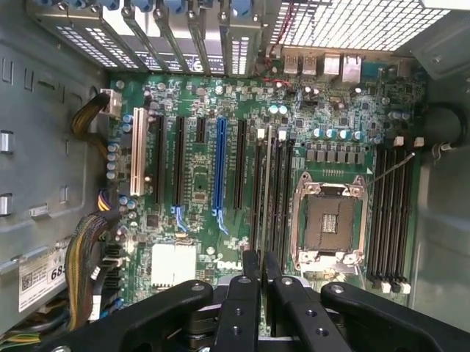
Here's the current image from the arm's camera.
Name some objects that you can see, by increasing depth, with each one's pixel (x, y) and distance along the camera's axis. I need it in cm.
1. multicolored cable bundle: [79, 268], 21.6 cm
2. multicolored cable bundle: [81, 121], 22.3 cm
3. multicolored cable bundle: [21, 339], 22.8 cm
4. black cable: [56, 322], 23.3 cm
5. black cable: [456, 110], 25.0 cm
6. multicolored cable bundle: [103, 204], 25.9 cm
7. black cable: [106, 266], 27.5 cm
8. green motherboard: [205, 172], 29.4 cm

